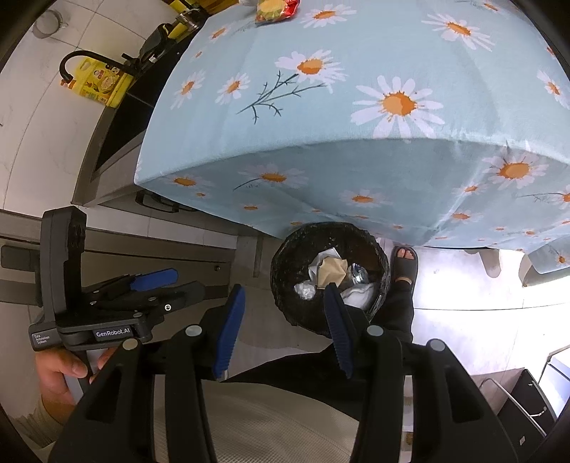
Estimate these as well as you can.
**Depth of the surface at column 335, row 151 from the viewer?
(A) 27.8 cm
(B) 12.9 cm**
B

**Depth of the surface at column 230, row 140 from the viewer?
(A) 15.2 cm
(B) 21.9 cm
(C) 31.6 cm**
A

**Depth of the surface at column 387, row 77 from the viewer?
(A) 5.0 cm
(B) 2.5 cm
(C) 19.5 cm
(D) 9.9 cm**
D

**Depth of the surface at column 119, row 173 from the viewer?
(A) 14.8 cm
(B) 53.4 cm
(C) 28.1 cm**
C

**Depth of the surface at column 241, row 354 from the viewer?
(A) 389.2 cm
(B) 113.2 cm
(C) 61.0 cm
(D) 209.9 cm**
B

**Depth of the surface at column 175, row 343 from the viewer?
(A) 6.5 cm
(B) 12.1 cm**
A

